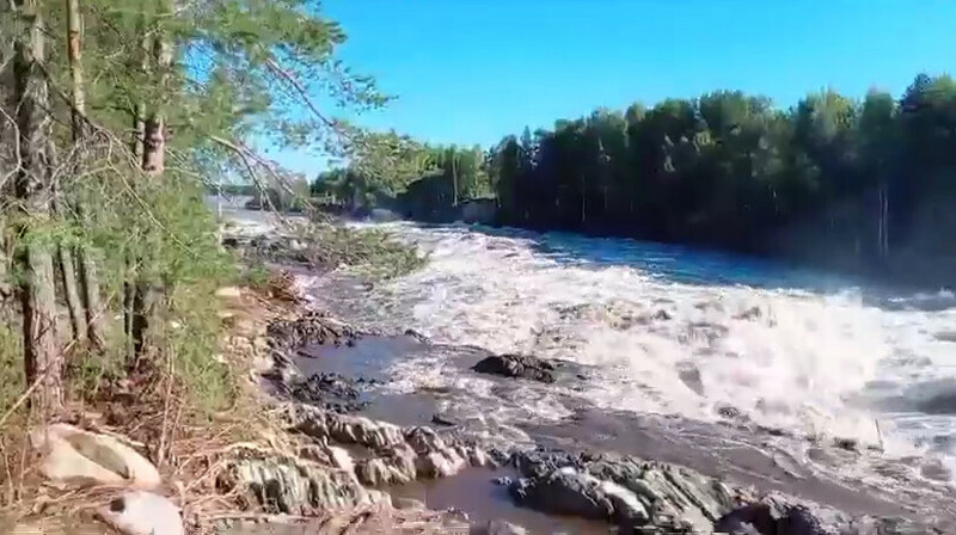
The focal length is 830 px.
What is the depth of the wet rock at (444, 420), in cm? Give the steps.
Edges: (431, 418), (458, 423)
Real span ≈ 28.8 cm
Span in the image = sqrt((458 - 431)^2 + (423 - 418)^2) = 27 px
Distance from the camera = focal length * real span / span in the image = 830 * 28.8 / 27 = 885.3 cm
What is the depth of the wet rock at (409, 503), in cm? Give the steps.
Edges: (392, 502), (424, 502)
Real span ≈ 21.9 cm
Span in the image = 424 - 392 = 32 px
Distance from the camera = focal length * real span / span in the image = 830 * 21.9 / 32 = 568.0 cm
